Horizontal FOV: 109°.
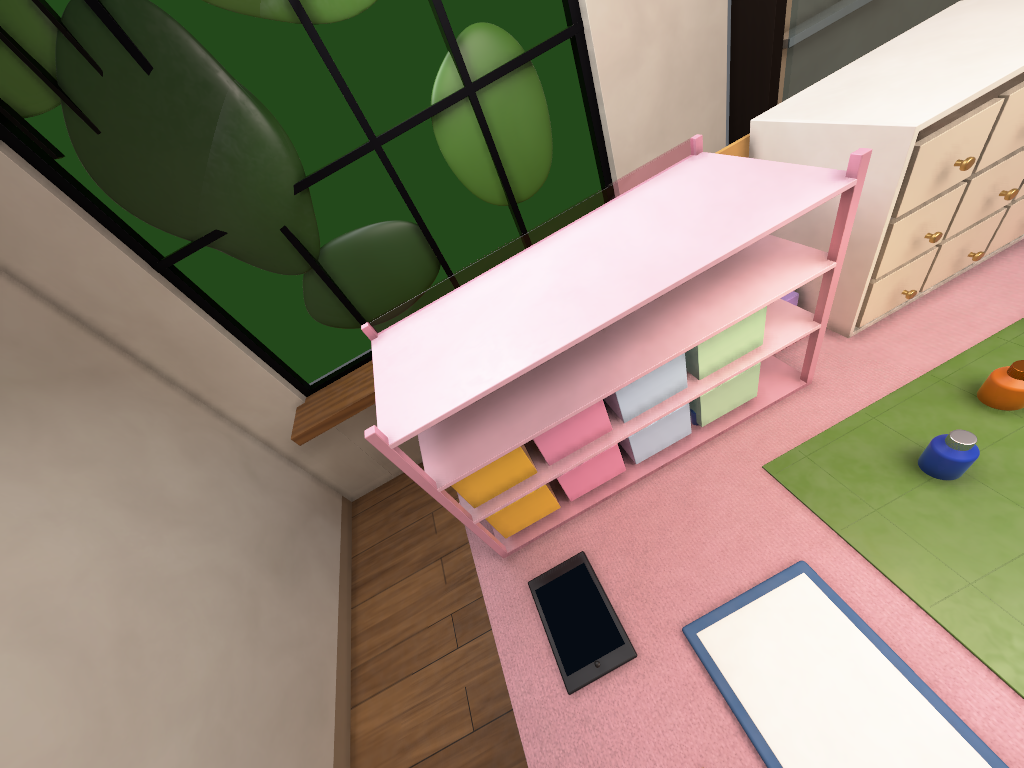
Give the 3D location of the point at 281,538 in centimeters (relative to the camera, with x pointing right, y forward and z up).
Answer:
(-108.9, 172.0, -73.0)

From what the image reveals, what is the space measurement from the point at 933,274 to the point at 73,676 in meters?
2.419

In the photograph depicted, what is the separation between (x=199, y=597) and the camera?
126.3 centimetres

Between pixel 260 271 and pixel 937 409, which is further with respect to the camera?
pixel 260 271

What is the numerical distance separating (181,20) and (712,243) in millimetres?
1704

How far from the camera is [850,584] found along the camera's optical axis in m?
0.680

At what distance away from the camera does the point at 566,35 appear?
139.8 cm

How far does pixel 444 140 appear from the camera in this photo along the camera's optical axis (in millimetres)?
1488

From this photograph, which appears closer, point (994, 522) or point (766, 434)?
point (994, 522)

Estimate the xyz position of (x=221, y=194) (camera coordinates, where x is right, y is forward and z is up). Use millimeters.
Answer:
(-1060, 1328, 691)

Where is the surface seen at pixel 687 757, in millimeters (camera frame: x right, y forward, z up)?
(297, 616, -632)

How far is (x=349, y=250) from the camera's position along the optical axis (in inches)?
63.32

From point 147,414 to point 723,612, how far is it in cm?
201.4

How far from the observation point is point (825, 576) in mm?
701

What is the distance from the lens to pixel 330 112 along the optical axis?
136.1 cm

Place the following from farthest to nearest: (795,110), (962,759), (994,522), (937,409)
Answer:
1. (795,110)
2. (937,409)
3. (994,522)
4. (962,759)

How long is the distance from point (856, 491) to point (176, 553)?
1993 millimetres

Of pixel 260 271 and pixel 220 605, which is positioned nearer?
pixel 220 605

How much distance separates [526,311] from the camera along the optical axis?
72.0 cm

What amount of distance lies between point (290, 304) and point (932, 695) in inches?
86.53

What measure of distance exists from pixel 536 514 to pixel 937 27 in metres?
1.550

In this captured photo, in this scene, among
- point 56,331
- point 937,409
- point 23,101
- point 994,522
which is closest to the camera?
point 994,522

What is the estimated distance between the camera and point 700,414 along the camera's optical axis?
93.2cm
